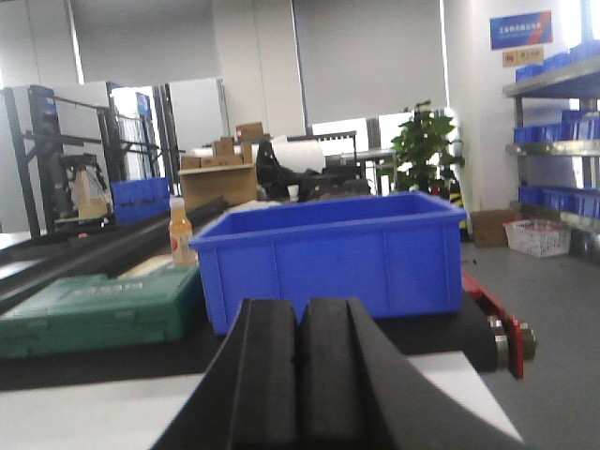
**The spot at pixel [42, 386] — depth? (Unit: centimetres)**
roughly 79.4 centimetres

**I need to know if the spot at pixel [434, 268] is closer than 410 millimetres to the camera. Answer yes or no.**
no

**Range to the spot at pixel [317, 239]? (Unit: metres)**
roughly 0.789 metres

